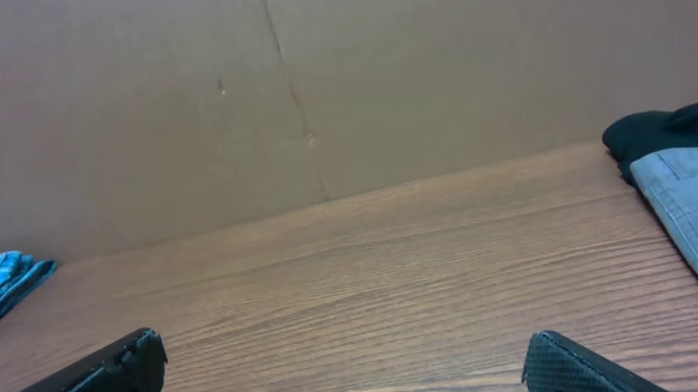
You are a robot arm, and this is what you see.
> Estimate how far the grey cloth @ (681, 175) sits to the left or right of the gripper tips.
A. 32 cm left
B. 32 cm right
B.
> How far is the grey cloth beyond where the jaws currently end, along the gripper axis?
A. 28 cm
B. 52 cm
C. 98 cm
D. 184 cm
A.
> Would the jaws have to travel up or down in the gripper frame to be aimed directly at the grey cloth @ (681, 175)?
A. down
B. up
A.
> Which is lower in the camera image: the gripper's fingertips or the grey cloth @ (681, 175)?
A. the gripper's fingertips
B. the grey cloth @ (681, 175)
A.
